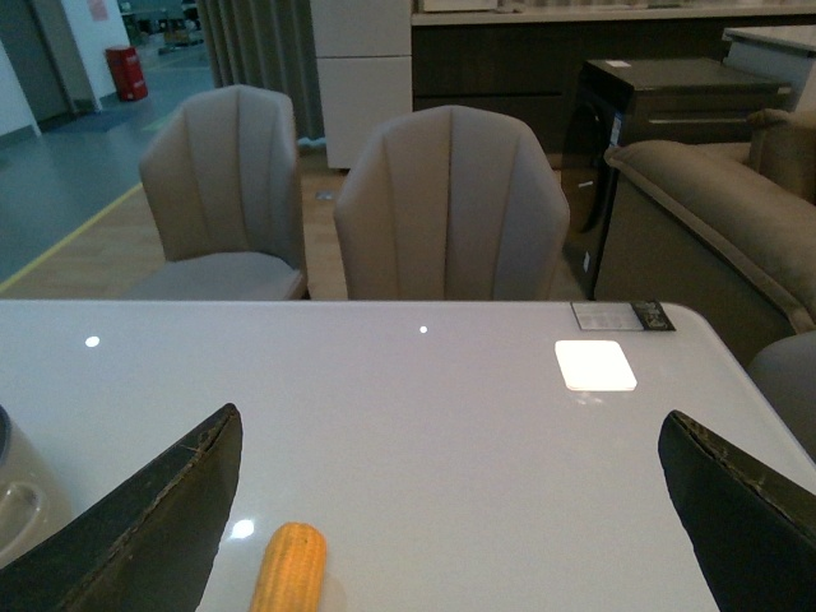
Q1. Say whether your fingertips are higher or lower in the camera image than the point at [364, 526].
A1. The fingertips are higher in the camera image.

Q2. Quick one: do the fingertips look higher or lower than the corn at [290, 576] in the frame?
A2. The fingertips are higher in the frame.

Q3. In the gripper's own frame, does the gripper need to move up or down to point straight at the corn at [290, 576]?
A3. In gripper coordinates, pointing straight at the corn at [290, 576] requires the gripper to move down.

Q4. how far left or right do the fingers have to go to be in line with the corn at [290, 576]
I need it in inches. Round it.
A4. The lateral offset of the corn at [290, 576] from the gripper fingertips is 4 inches to the left.

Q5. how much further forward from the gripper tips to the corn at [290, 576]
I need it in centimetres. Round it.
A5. The along-axis distance from the fingertips to the corn at [290, 576] works out to 15 centimetres.

